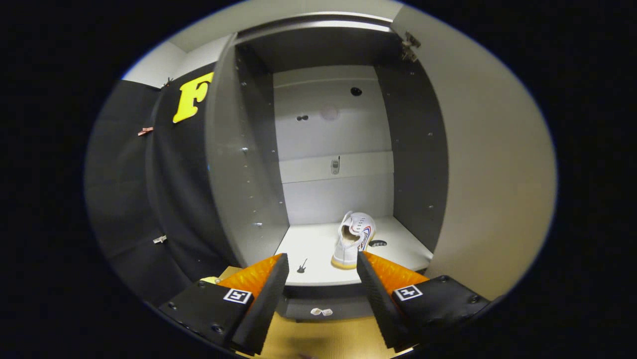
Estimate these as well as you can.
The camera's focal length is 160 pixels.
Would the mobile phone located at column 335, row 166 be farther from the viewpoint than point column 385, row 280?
yep

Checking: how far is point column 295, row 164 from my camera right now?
445 mm

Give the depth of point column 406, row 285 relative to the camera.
73 mm

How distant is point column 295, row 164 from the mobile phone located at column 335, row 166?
111 mm

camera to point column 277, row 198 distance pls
401 mm

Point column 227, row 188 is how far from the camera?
192 mm

